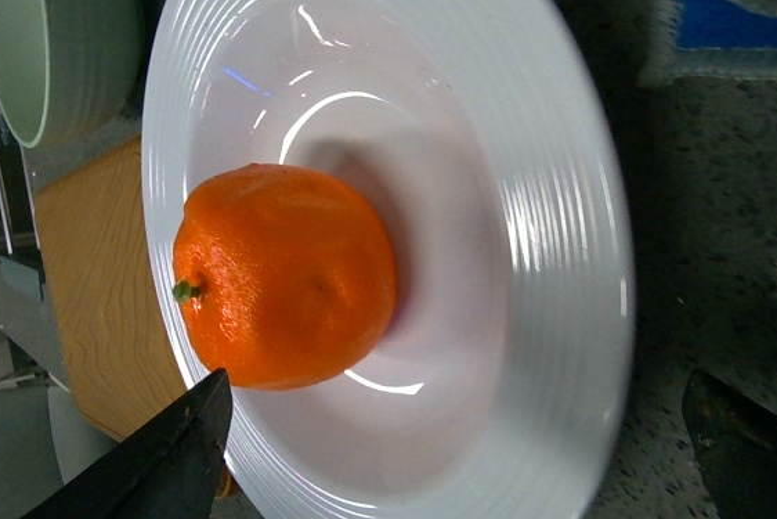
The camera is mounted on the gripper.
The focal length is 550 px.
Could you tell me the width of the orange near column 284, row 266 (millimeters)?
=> 66 millimeters wide.
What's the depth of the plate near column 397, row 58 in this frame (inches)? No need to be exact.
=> The plate near column 397, row 58 sits about 6 inches away.
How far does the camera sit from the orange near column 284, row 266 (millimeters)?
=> Maybe 147 millimeters.
